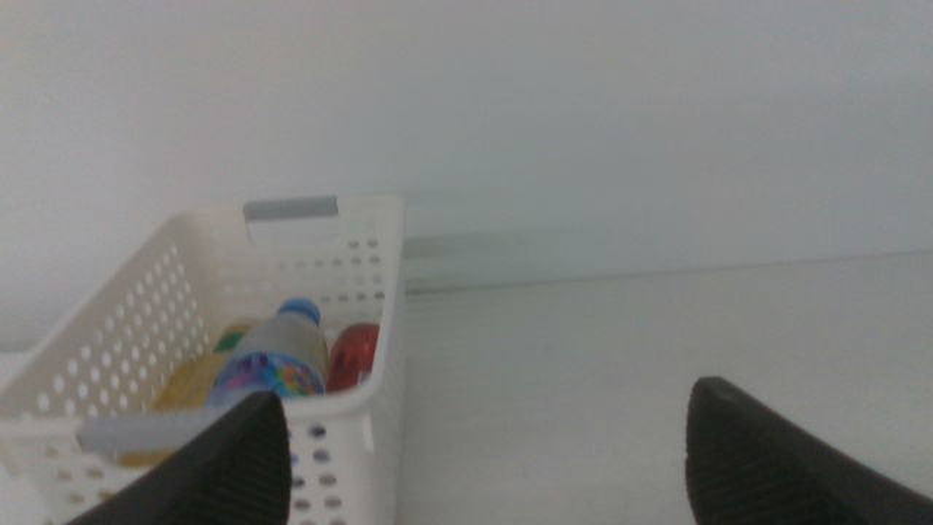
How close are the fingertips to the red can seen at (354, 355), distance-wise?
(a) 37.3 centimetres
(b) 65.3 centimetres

(a) 37.3 centimetres

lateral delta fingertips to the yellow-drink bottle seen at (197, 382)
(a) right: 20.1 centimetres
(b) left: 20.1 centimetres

(b) left: 20.1 centimetres

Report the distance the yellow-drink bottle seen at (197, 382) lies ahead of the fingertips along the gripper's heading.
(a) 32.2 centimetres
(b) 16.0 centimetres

(a) 32.2 centimetres

